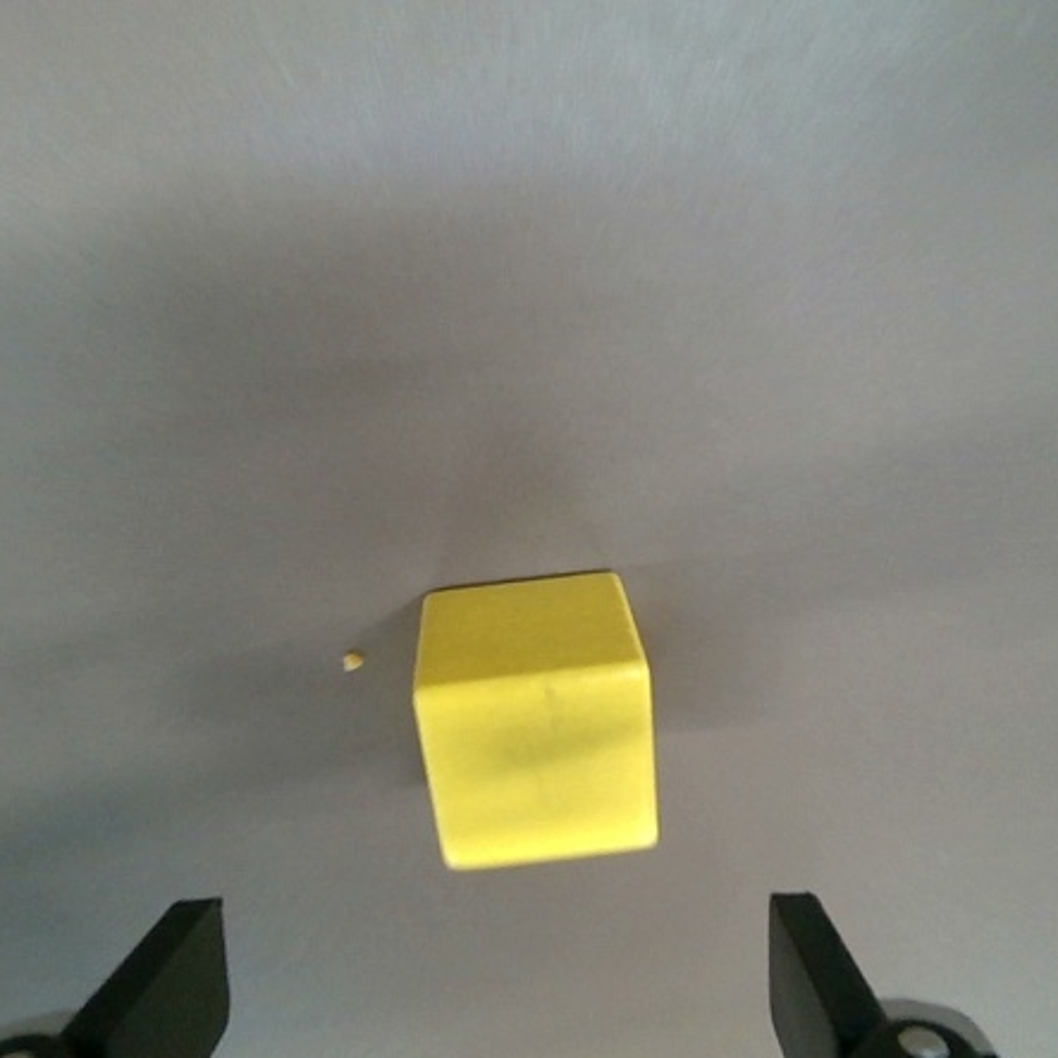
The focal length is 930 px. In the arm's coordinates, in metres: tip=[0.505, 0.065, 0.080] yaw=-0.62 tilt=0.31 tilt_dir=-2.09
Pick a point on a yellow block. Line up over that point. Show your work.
Yellow block: pixel (536, 727)
Going straight down, the gripper lands at: (501, 797)
Offset right in the image: about 0.008 m
Offset up in the image: about 0.017 m
Image right, in the arm's axes = (cos(yaw), sin(yaw)) = (cos(-0.62), sin(-0.62)) = (0.814, -0.581)
Image up, in the arm's axes = (-sin(yaw), cos(yaw)) = (0.581, 0.814)
Move = offset right * image right + offset up * image up = 0.008 * (0.814, -0.581) + 0.017 * (0.581, 0.814) = (0.016, 0.009) m
Goal = tip + move = (0.505, 0.065) + (0.016, 0.009) = (0.521, 0.074) m
Length of the move = sqrt(0.016^2 + 0.009^2) = 0.018 m
Lined up to begin with (within 0.02 m)? 0.018 < 0.02, so yes
